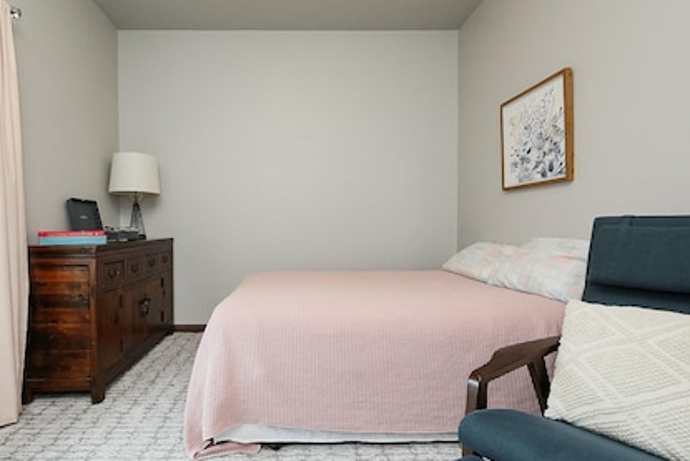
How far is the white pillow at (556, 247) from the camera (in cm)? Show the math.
Endpoints: (525, 243), (588, 253)
Physical size ≈ 35.4 cm
Size in pixels = √((588 - 525)² + (253 - 243)²) = 64 px
Focal length ≈ 410 px
Depth = focal length · physical size / size in pixels = 410 · 35.4 / 64 = 226.8 cm
